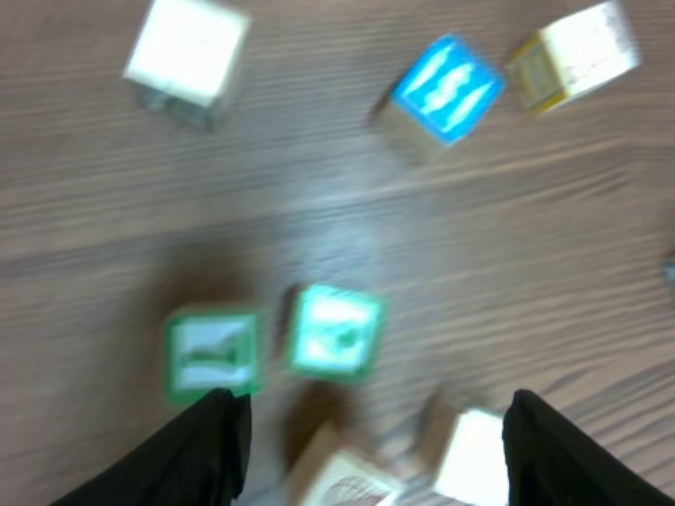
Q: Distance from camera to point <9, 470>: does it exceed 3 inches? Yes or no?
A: Yes
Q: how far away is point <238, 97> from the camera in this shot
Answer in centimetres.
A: Approximately 18.9 centimetres
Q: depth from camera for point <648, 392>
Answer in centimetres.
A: Approximately 21.2 centimetres
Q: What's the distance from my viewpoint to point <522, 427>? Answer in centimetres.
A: Approximately 8.2 centimetres
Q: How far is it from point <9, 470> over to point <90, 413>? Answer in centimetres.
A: Approximately 3.3 centimetres
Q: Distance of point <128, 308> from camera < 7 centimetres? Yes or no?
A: No
